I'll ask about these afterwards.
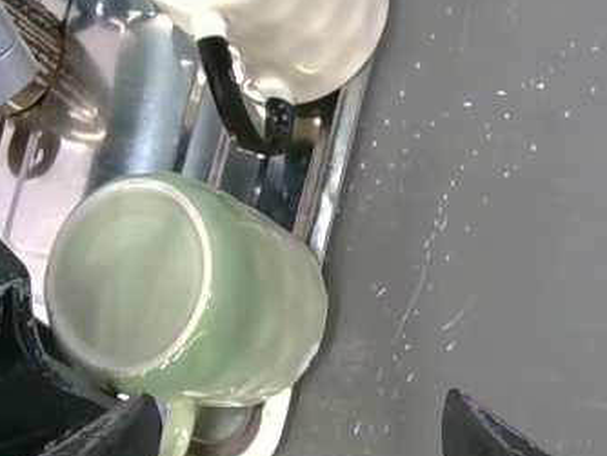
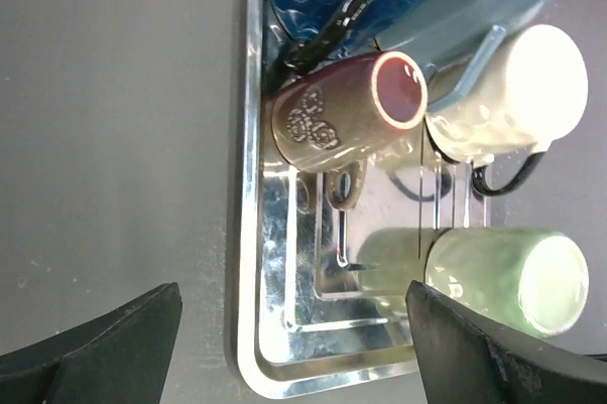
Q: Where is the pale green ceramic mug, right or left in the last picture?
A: right
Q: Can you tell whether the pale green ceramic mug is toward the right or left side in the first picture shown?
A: left
